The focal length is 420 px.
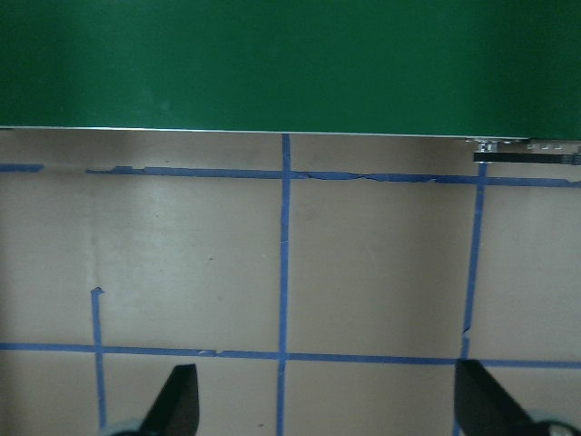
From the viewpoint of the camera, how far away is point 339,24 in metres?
0.421

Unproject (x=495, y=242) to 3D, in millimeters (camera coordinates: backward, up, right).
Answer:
(-528, -32, 253)

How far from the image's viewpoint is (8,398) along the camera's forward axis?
22.82 inches

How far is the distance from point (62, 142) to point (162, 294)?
0.227 m

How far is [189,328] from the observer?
556 millimetres

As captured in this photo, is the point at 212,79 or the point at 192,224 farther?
the point at 192,224

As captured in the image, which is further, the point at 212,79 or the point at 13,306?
the point at 13,306

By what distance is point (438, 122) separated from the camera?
43.2cm

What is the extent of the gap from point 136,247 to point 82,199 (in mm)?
90

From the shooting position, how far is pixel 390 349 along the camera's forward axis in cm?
55.6

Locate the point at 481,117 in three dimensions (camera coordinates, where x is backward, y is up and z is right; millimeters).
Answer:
(-431, 102, 192)

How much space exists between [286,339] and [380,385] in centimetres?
14.3

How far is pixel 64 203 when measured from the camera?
530 mm

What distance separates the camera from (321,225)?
0.528m

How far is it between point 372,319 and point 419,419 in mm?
160

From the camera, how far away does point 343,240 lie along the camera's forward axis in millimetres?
531

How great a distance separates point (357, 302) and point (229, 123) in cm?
27.9

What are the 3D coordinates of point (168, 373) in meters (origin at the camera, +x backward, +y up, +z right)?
(-0.568, -0.212, -0.170)

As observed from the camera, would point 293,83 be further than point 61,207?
No

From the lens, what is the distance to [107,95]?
1.408ft

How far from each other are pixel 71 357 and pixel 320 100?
0.471m
